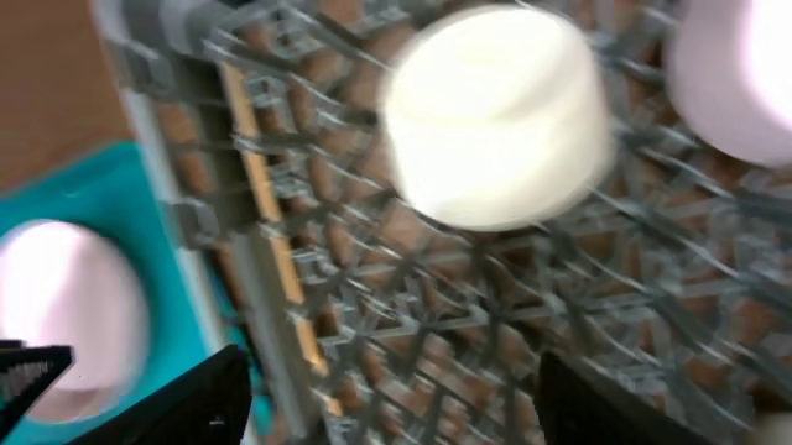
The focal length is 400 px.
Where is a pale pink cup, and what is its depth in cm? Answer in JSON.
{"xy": [743, 74], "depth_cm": 17.3}
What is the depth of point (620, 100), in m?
0.255
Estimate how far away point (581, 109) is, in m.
0.169
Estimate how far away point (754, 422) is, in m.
0.263
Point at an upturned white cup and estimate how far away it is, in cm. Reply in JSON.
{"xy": [496, 118], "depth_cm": 17.2}
